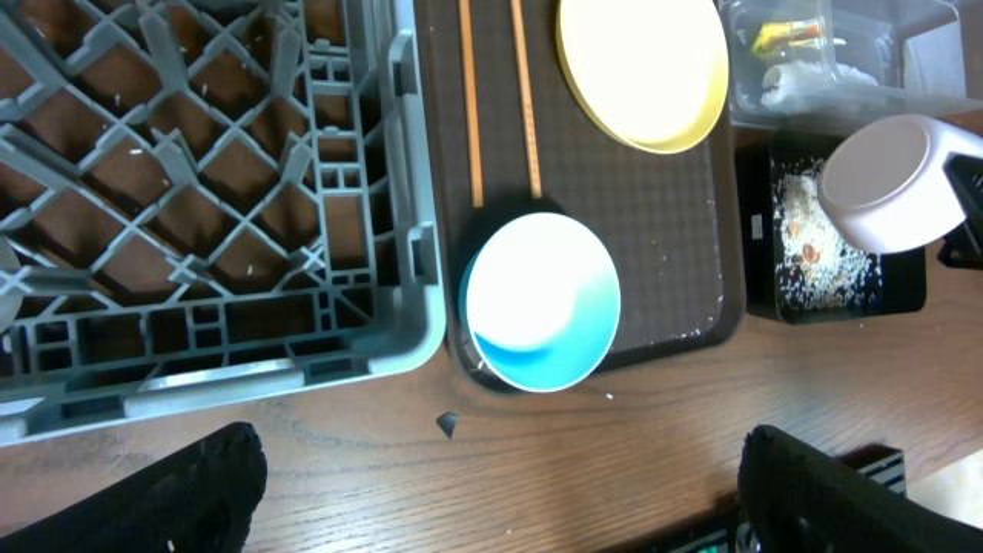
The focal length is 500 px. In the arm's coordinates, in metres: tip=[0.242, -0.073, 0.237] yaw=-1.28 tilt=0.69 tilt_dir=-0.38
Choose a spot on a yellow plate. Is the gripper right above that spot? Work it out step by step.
Yellow plate: pixel (642, 46)
Going straight down, the gripper lands at: (341, 365)
Error right in the image ≈ 0.262 m
Error up in the image ≈ 0.257 m
Image right, in the arm's axes = (cos(yaw), sin(yaw)) = (cos(-1.28), sin(-1.28)) = (0.287, -0.958)
Image up, in the arm's axes = (-sin(yaw), cos(yaw)) = (0.958, 0.287)
Move = error right × image right + error up × image up = 0.262 × (0.287, -0.958) + 0.257 × (0.958, 0.287) = (0.321, -0.177) m
Target = tip + move = (0.242, -0.073) + (0.321, -0.177) = (0.563, -0.250) m
Length of the move = √(0.321² + (-0.177)²) = 0.367 m
Lined up (within 0.02 m)? 0.367 ≥ 0.02, so no
